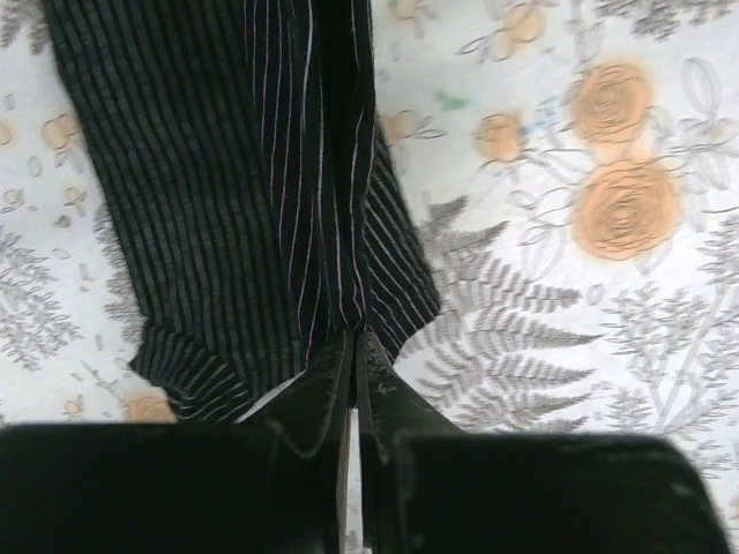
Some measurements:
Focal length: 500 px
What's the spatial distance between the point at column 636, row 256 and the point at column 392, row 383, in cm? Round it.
It's about 15 cm.
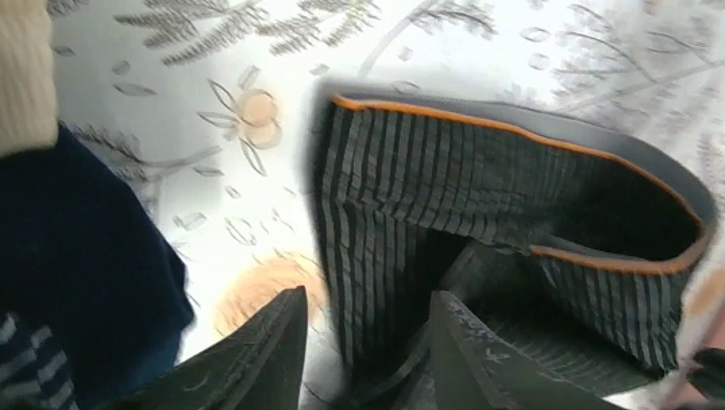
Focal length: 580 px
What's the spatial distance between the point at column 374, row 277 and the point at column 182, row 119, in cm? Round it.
It's about 9 cm.
